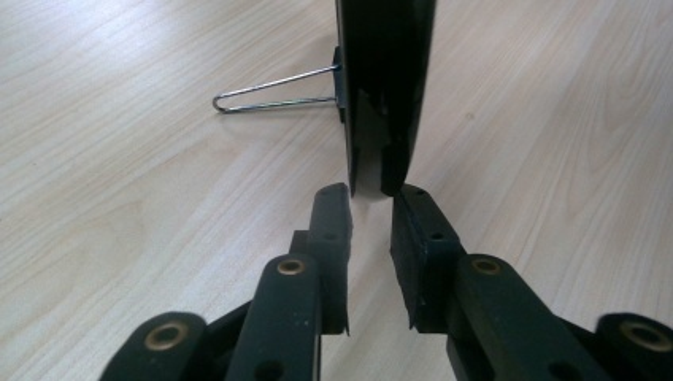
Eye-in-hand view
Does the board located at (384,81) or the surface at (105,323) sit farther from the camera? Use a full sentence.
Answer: When the board located at (384,81) and the surface at (105,323) are compared by camera distance, the farther is the surface at (105,323).
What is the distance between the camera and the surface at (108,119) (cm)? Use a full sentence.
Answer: From where the picture was taken, the surface at (108,119) is about 18.7 centimeters away.
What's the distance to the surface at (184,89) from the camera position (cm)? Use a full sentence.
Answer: The surface at (184,89) is at a depth of 20.3 centimeters.
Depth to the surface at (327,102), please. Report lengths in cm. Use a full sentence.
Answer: The surface at (327,102) has a depth from the camera of 21.3 centimeters.
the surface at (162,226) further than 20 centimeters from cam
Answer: No.
